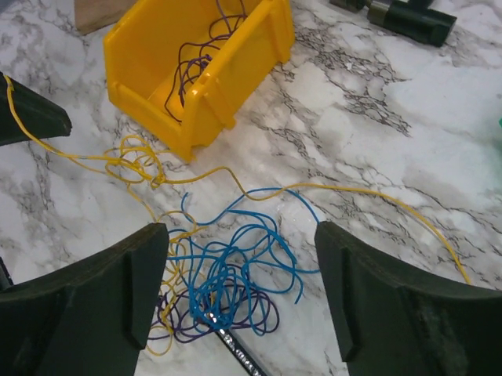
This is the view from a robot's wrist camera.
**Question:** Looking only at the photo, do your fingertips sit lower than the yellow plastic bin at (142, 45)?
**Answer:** yes

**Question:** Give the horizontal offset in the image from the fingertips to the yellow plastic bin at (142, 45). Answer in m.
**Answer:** left: 0.100

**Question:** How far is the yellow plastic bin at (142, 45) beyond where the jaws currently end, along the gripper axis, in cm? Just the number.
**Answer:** 22.0

